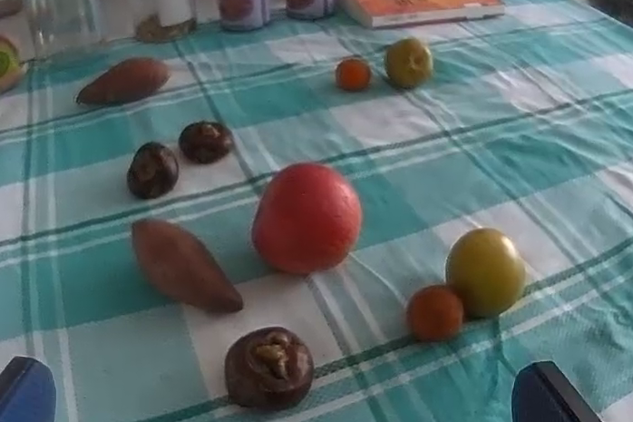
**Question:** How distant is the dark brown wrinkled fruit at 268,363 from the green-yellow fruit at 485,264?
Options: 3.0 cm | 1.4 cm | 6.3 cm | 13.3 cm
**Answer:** 13.3 cm

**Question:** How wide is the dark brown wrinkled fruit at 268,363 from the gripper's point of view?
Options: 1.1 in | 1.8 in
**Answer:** 1.8 in

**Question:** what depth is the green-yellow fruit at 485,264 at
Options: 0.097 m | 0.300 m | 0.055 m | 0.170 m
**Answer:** 0.300 m

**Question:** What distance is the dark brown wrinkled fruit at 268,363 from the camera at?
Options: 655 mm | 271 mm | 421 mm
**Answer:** 271 mm

